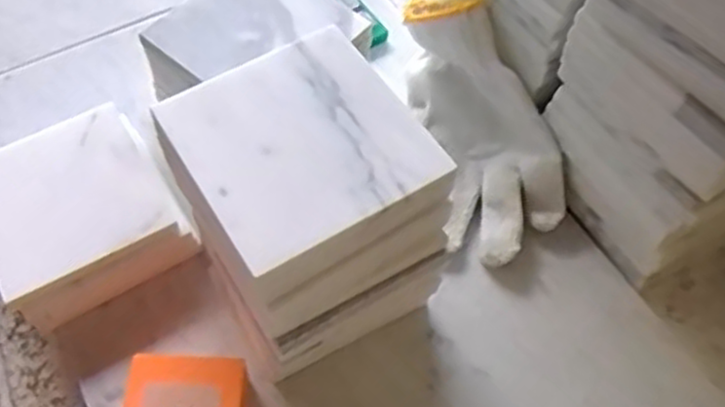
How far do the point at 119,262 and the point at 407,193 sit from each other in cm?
19.2

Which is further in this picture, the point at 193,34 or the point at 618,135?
the point at 193,34

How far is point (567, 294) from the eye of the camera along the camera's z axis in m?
0.462

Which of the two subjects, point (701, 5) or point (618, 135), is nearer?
point (701, 5)

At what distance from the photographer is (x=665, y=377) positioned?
0.437m

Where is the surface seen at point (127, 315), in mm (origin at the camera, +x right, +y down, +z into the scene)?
(-139, 66, 438)

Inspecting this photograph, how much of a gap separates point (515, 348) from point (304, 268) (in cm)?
17.5

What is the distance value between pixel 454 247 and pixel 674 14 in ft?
0.614

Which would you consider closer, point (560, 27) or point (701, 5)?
point (701, 5)

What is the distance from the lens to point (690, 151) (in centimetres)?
36.6

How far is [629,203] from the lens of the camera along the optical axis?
448 mm

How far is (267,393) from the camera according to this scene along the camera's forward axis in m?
0.421

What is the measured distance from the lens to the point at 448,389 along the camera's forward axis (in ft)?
1.397

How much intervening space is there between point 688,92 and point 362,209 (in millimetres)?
159

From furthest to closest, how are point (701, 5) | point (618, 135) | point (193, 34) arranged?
point (193, 34) → point (618, 135) → point (701, 5)

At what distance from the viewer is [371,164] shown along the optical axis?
331 mm

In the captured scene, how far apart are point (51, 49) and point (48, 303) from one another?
22.7 centimetres

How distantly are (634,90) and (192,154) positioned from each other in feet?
0.710

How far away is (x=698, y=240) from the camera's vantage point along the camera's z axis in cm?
45.2

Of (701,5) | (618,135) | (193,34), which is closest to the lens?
(701,5)

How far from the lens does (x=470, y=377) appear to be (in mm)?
431

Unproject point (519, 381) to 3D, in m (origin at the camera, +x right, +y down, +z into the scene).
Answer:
(0.086, 0.097, 0.433)

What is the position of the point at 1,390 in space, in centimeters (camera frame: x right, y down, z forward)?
(-21.0, 10.9, 42.8)
